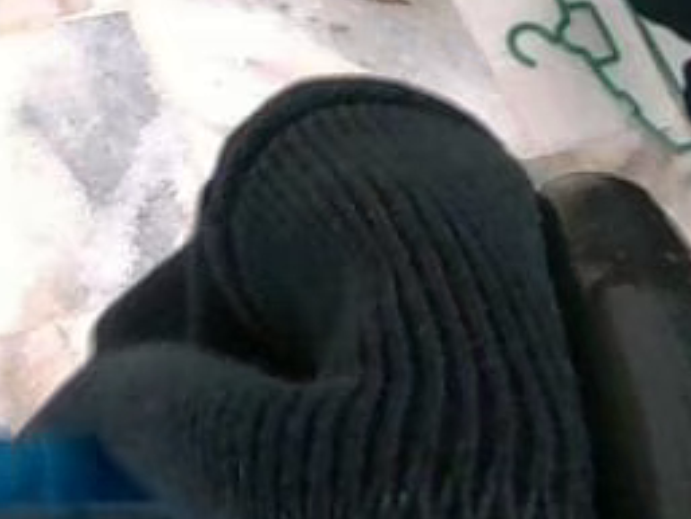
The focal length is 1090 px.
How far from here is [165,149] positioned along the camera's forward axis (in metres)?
0.930

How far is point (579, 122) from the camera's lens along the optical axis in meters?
1.052

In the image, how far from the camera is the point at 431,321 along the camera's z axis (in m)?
0.063

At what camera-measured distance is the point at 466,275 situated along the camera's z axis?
0.212 feet

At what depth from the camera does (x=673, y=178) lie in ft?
3.445

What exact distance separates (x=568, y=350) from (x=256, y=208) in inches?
0.93

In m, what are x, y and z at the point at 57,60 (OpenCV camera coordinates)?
(-0.245, -0.169, 0.940)

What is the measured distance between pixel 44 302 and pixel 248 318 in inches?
31.81

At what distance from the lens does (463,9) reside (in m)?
1.073

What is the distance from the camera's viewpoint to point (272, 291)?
0.242 ft

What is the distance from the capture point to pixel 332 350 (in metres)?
0.066

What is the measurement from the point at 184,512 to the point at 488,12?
1056 millimetres

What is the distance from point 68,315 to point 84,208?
0.309 feet

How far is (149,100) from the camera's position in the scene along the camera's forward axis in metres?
0.946

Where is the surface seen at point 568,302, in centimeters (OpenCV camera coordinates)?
(1.4, 0.3, 6.8)

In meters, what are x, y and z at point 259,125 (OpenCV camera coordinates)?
(-0.006, -0.010, 0.081)
